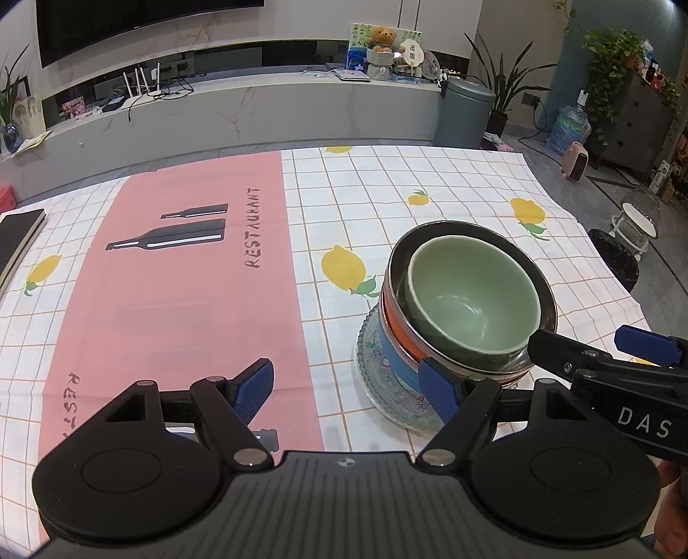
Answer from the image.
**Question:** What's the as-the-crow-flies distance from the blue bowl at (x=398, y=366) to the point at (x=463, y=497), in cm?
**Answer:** approx. 15.6cm

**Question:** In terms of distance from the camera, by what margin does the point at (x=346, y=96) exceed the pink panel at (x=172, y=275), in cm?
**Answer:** approx. 99.4cm

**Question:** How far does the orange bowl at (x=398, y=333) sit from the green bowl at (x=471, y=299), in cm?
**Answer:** approx. 8.7cm

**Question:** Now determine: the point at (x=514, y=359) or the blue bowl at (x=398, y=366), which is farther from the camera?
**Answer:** the blue bowl at (x=398, y=366)

